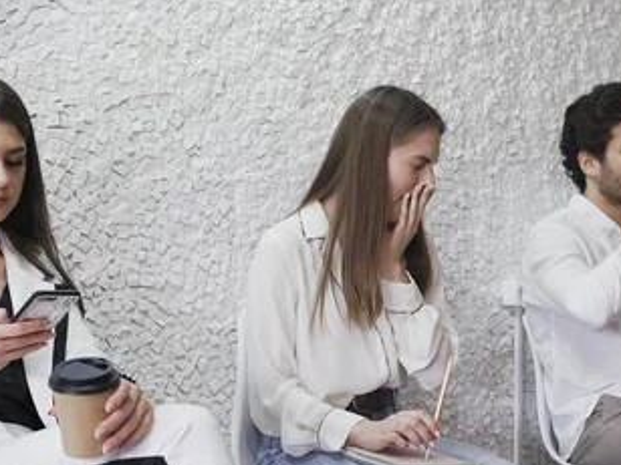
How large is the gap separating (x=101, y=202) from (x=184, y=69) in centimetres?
35

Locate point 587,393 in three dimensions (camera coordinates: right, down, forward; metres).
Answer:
(0.63, 0.36, 2.47)

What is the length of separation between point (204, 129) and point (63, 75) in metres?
0.33

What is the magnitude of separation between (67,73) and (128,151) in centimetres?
20

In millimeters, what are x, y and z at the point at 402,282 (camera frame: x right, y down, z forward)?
(186, 102, 2219)

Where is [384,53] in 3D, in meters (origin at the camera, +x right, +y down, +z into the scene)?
(0.18, -0.43, 2.62)

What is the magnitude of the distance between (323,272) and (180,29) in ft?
2.12

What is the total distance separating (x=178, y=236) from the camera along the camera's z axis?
235 centimetres

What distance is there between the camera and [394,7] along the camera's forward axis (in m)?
2.63

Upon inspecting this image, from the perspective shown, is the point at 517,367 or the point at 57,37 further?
the point at 517,367

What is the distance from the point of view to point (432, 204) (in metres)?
2.68

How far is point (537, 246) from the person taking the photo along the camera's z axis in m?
2.54

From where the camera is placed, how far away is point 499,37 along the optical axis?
9.17 feet

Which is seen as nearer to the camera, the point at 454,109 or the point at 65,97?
the point at 65,97

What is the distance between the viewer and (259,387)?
2052 mm

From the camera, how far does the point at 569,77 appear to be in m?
2.91

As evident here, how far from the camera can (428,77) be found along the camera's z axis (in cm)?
269

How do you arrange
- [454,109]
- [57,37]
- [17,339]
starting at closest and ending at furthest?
[17,339], [57,37], [454,109]

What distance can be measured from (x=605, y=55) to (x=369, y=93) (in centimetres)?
103

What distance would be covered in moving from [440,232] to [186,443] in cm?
134

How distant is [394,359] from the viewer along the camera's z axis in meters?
2.13

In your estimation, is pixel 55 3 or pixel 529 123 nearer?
pixel 55 3

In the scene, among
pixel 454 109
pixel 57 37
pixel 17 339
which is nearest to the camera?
pixel 17 339
